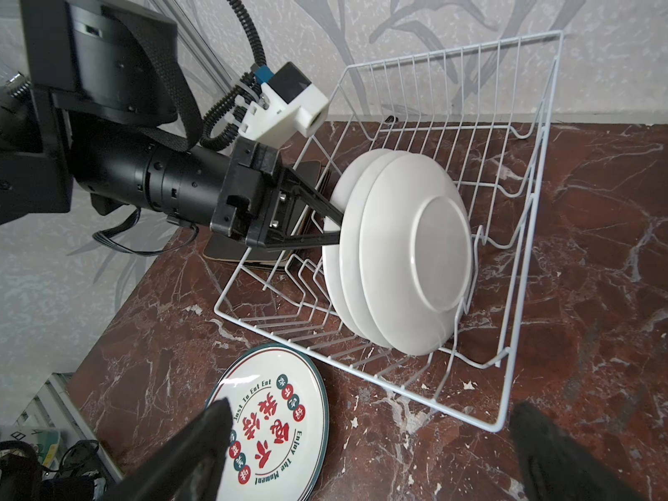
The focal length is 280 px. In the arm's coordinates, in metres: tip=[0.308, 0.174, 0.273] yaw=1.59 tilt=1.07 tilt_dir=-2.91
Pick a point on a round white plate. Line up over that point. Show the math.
Round white plate: at (414, 247)
Going straight down, the gripper lands at: (451, 432)
Offset right in the image: about 0.005 m (measured parallel to the ground, though from here the point appears left of the landing spot)
Offset up in the image: about 0.130 m
Image right, in the arm's axes = (cos(yaw), sin(yaw)) = (cos(1.59), sin(1.59)) = (-0.019, 1.000)
Image up, in the arm's axes = (-sin(yaw), cos(yaw)) = (-1.000, -0.019)
Move = offset right * image right + offset up * image up = 0.005 * (-0.019, 1.000) + 0.130 * (-1.000, -0.019) = (-0.130, 0.003) m
Goal = tip + move = (0.308, 0.174) + (-0.130, 0.003) = (0.178, 0.177) m
Distance to move = sqrt((-0.130)^2 + 0.003^2) = 0.130 m
Lined up before moving (within 0.02 m)? 0.130 >= 0.02, so no
